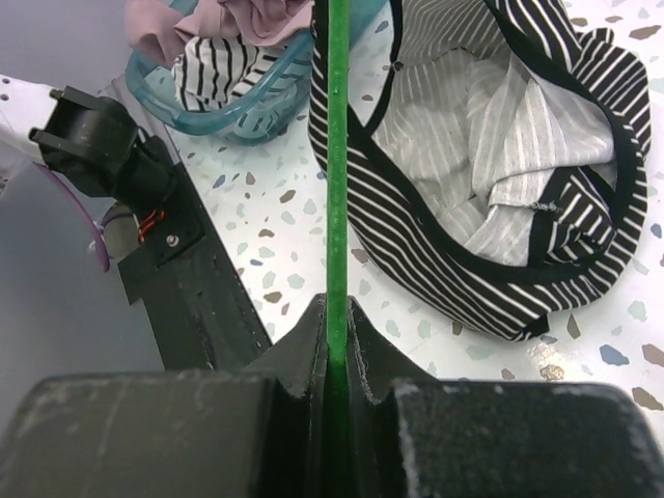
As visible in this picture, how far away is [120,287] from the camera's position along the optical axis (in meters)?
0.480

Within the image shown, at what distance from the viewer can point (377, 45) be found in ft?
1.601

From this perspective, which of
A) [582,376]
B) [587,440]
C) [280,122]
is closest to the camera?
[587,440]

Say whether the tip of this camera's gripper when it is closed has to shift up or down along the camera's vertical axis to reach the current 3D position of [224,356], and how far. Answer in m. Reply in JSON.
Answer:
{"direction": "down", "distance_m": 0.080}

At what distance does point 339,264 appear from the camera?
0.099 metres

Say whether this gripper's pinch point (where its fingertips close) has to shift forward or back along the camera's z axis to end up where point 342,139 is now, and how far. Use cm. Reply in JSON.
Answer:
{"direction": "back", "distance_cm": 4.3}

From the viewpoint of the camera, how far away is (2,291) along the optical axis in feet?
1.831

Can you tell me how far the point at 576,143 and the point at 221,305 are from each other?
34.2 centimetres

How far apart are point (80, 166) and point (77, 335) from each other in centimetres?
20.8

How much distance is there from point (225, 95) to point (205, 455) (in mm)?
524

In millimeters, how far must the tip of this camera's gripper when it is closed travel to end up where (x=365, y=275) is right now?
231

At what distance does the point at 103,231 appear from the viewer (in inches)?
20.94

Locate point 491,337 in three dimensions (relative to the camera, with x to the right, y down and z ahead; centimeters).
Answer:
(11.9, 6.5, 32.0)

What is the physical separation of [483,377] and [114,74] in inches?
27.87

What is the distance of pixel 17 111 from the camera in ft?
1.192

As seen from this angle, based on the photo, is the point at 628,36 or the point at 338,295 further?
the point at 628,36

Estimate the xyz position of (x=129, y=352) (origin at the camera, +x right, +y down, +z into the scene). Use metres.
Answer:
(-0.229, 0.105, 0.439)

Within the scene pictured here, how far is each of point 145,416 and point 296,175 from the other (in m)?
0.436

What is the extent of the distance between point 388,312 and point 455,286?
92 millimetres

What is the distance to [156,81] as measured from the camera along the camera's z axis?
0.513m

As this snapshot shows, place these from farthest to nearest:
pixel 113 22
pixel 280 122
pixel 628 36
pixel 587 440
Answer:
pixel 113 22, pixel 280 122, pixel 628 36, pixel 587 440

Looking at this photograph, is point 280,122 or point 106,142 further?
point 280,122

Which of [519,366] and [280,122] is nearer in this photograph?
[519,366]

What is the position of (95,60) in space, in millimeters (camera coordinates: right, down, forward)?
(-383, -305, 631)

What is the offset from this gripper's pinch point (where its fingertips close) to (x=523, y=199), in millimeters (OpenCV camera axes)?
(117, -53, 106)

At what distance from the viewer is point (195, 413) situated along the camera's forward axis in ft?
0.105

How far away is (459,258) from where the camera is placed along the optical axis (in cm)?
27.0
